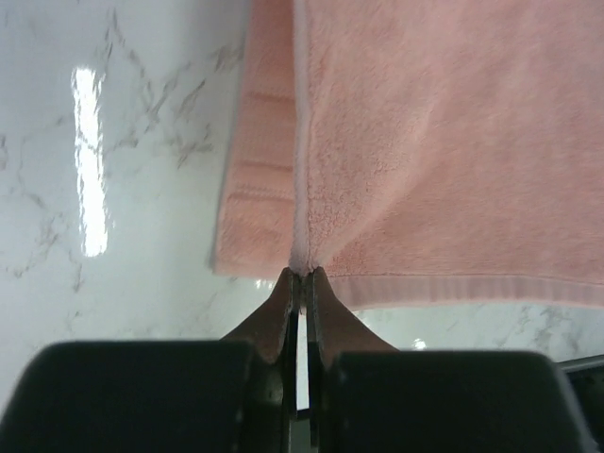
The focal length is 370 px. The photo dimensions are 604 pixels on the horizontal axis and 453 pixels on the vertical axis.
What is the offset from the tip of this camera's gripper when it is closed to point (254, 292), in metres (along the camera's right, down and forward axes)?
(-0.038, 0.030, 0.130)

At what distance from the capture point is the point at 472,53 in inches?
8.65

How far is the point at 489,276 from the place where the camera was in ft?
0.774

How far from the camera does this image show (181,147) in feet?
0.730

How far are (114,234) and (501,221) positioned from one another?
0.808 feet

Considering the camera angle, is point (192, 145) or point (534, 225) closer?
point (192, 145)

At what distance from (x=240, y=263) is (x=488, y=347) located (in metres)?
0.314

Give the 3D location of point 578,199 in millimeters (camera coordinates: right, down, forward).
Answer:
(191, -20, 257)

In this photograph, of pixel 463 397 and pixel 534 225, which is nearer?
pixel 463 397

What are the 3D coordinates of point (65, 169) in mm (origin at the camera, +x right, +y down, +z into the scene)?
(-136, -33, 205)

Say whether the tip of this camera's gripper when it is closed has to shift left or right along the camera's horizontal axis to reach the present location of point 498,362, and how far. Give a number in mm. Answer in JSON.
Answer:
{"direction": "right", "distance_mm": 19}

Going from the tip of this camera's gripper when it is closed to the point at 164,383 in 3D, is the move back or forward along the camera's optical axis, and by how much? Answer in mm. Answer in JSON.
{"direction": "back", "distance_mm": 118}

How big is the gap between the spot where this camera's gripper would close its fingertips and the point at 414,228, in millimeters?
95

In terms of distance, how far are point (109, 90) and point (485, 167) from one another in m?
0.226

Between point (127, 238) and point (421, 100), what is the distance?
7.72 inches

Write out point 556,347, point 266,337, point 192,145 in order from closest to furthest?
point 266,337
point 192,145
point 556,347

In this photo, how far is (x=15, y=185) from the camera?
20.0 cm

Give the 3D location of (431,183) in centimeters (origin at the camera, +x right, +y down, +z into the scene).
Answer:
(7.4, -2.6, 21.9)

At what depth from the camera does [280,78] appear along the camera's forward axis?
0.743 feet

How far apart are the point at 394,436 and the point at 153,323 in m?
0.263

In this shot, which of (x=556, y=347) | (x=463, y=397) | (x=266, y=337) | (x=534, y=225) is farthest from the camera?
(x=556, y=347)

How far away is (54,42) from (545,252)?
0.318 meters

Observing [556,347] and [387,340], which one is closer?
[387,340]

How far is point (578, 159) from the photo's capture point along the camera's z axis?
257mm

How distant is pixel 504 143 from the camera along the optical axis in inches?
9.33

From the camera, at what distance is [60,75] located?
0.189m

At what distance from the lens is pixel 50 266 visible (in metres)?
0.222
